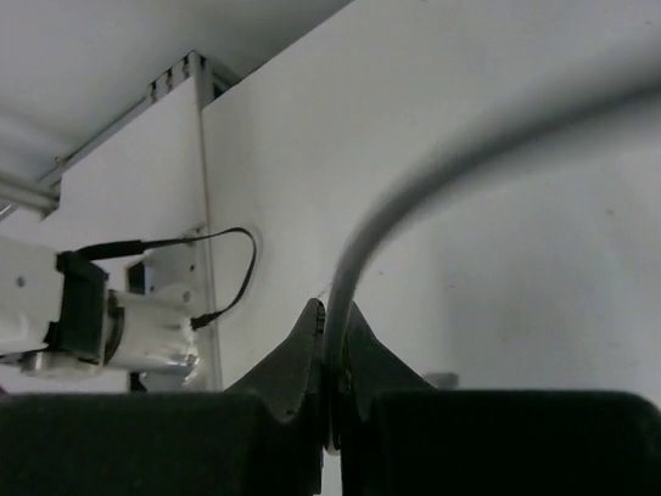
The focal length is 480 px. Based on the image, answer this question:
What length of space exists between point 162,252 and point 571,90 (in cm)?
39.1

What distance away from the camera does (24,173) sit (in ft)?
2.35

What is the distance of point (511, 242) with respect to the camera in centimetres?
30.4

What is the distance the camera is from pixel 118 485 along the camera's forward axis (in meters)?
0.03

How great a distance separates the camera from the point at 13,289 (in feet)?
0.91

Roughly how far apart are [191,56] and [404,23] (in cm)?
29.2

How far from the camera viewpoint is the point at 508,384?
0.935ft

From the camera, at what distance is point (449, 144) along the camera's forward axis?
347 mm

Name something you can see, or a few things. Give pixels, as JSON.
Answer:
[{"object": "cable", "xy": [429, 176]}]

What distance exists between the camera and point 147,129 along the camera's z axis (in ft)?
1.87

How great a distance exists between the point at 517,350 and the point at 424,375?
0.206ft

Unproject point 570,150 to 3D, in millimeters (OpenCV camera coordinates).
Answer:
(151, -62, 297)

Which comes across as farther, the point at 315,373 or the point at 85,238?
the point at 85,238

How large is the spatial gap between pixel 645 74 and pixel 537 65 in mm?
67

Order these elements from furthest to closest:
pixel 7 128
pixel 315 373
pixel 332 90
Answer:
pixel 7 128 → pixel 332 90 → pixel 315 373

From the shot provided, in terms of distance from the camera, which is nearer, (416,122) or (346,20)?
(416,122)

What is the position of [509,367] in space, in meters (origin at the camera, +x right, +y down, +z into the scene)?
(0.107, 0.072, 0.287)

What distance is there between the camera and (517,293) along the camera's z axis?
29.4 cm
